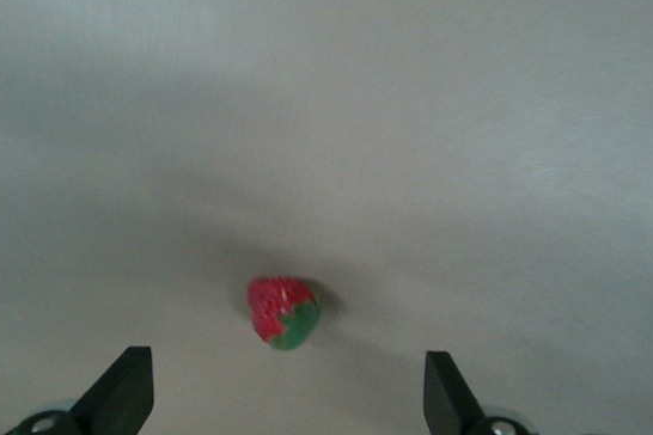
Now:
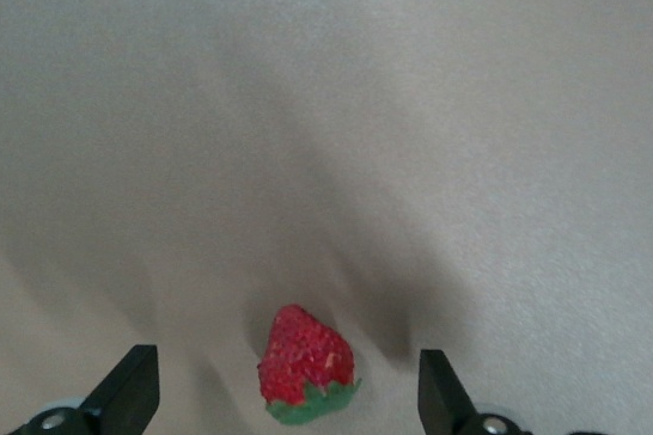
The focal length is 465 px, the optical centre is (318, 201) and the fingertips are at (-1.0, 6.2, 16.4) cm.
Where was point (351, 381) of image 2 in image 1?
[313, 301]
